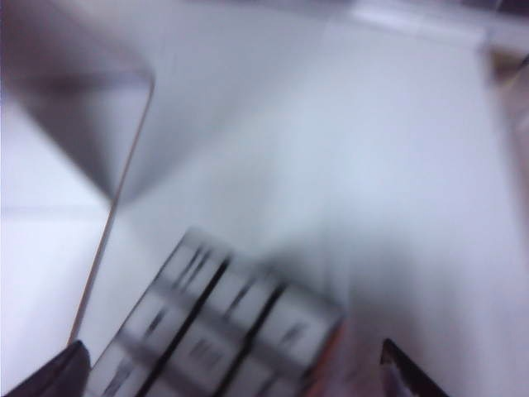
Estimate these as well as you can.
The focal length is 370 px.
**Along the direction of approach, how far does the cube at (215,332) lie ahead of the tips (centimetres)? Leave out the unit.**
0.7

